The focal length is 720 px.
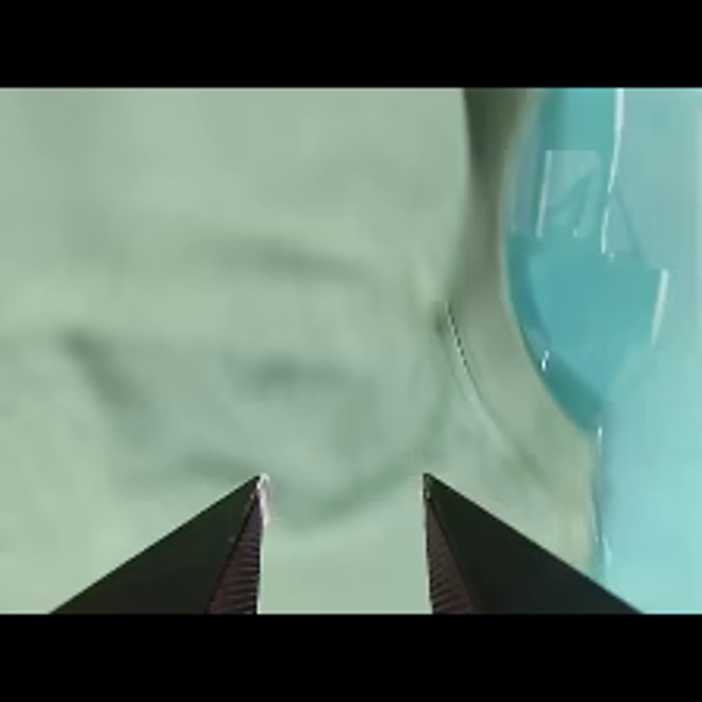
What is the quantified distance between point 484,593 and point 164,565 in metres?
0.055

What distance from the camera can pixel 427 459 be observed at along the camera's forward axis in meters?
0.284

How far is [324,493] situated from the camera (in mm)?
291

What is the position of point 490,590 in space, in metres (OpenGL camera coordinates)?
(0.031, -0.034, -0.122)

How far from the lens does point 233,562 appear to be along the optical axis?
129mm

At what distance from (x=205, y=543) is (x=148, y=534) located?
0.192m

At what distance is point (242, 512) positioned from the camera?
5.62 inches

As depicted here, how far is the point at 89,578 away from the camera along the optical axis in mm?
323

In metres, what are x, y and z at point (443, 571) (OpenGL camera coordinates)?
(0.029, -0.039, -0.152)

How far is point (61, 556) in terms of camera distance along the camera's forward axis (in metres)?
0.320

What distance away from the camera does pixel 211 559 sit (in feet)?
0.399

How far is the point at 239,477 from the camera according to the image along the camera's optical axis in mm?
294

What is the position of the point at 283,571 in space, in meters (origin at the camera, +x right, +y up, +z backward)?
(-0.009, -0.078, -0.306)

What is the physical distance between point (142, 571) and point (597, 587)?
0.072 metres

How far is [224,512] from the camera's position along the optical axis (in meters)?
0.143
